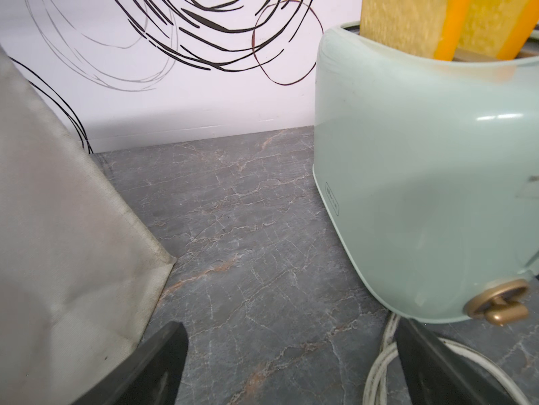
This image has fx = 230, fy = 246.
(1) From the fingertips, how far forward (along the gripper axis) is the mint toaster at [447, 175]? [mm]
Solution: 35 mm
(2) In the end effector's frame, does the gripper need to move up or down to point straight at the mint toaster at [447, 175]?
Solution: up
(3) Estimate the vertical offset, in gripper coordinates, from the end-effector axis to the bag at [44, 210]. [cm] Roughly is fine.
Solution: up 3 cm
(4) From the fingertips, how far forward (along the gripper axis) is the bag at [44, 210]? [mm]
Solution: 49 mm
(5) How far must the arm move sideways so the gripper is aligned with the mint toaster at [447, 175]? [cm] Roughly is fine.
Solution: right 7 cm
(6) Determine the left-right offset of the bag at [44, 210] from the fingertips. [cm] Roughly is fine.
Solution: left 14 cm
